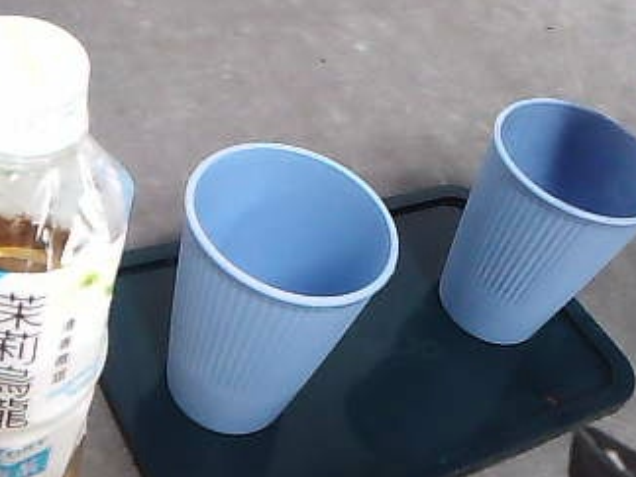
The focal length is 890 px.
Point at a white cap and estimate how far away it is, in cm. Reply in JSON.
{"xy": [16, 101], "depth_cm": 19.6}
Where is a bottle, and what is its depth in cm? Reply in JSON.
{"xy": [2, 205], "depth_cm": 21.1}
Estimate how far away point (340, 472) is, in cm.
39.2
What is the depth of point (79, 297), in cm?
22.7
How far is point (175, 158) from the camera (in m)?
0.515
